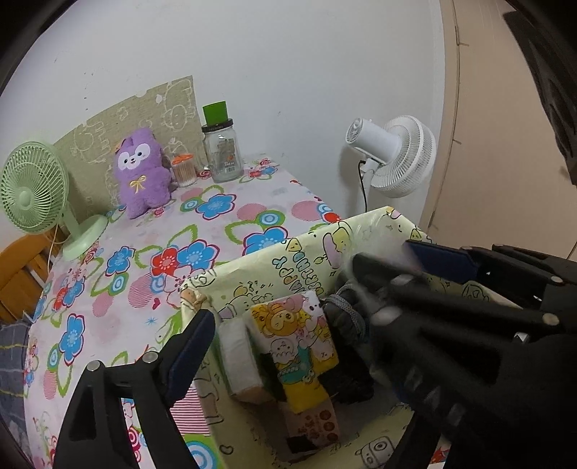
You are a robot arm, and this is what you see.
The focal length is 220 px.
Prompt: What's the camera's distance to the point at (326,96)?
A: 1222 mm
B: 567 mm
Response: B

Prompt: Need depth of the point at (314,368) from the camera.
A: 66 mm
B: 36 mm
C: 124 mm
D: 19 mm
Response: C

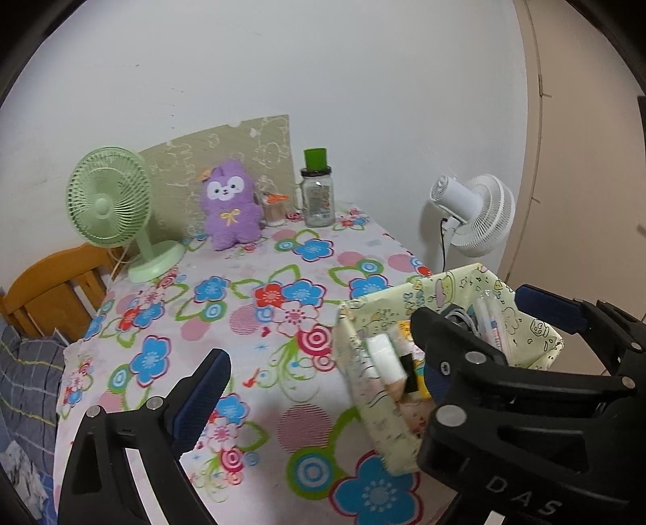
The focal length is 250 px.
Prompt: What's the camera's distance to the point at (520,185)?
A: 871 mm
B: 406 mm
Response: A

Prompt: Need depth of the point at (330,337) from the camera.
A: 609 mm
B: 323 mm
Response: B

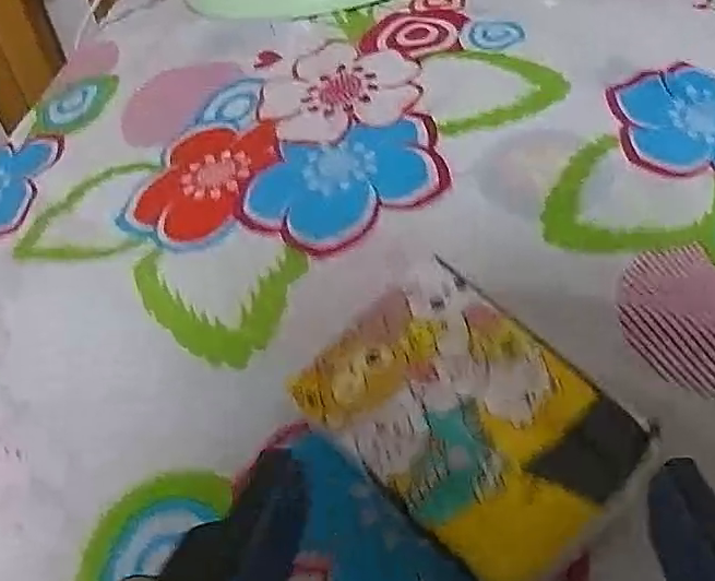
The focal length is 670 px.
Prompt: What's the camera's distance to the point at (392,542)?
A: 235 mm
B: 94 mm
C: 371 mm
D: 148 mm
Response: D

Prompt: Need depth of the point at (321,342) from the camera.
A: 393 mm
B: 189 mm
Response: B

